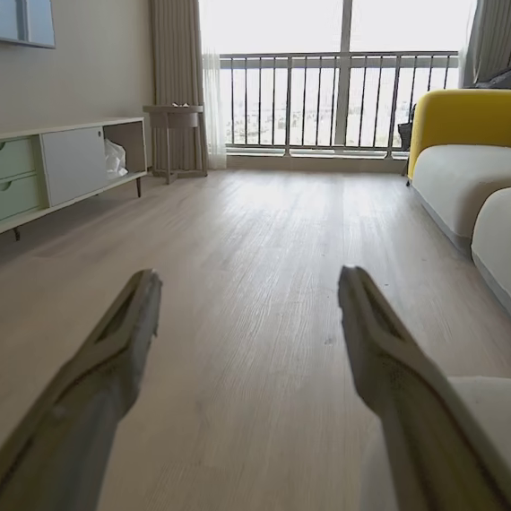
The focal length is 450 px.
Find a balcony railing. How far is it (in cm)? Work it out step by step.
Pixel: (316, 100)
Opposite edges: (339, 53), (340, 151)
Span in pixels = sqrt((340 - 339)**2 + (151 - 53)**2) = 98 px
True span ~ 75.4 cm
Depth = focal length * true span / span in pixels = 450 * 75.4 / 98 = 346.2 cm
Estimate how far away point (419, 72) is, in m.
3.352
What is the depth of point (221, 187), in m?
2.984
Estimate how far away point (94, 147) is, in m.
2.182
